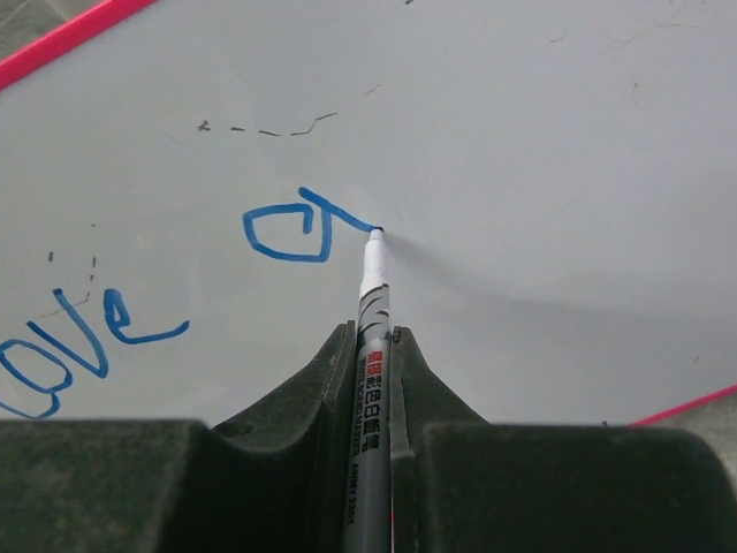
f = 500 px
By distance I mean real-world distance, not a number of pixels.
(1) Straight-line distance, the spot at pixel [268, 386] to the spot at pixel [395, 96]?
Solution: About 0.14 metres
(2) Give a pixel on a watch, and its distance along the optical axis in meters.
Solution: No watch in this image
